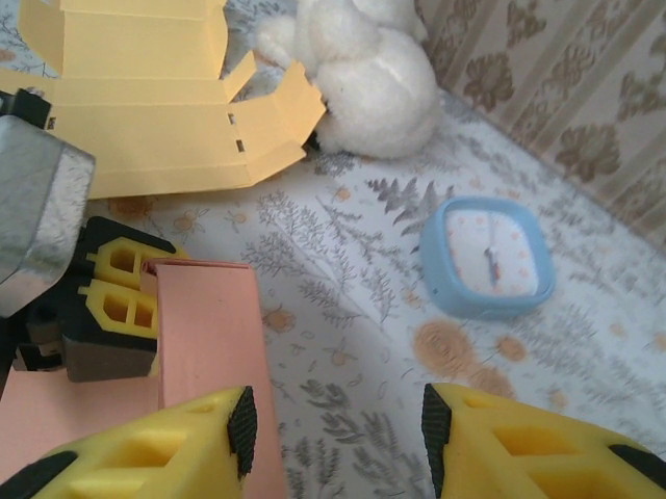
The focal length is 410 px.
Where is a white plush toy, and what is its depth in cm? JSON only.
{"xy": [373, 75], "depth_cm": 30.9}
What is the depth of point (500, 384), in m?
0.285
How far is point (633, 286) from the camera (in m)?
0.371
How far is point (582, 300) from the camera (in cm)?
34.7
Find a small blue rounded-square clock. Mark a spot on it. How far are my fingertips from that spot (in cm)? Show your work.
Where the fingertips would meet: at (341, 403), depth ≈ 9.3 cm
Small blue rounded-square clock: at (489, 269), depth ≈ 30.2 cm
Ahead = object depth - fingertip depth = 30.2 - 9.3 = 20.9 cm
Right of the fingertips ≈ 11.3 cm
Down from the fingertips ≈ -2.0 cm
Distance = √(ahead² + right² + down²) = √(20.9² + 11.3² + (-2.0)²) = 23.8 cm
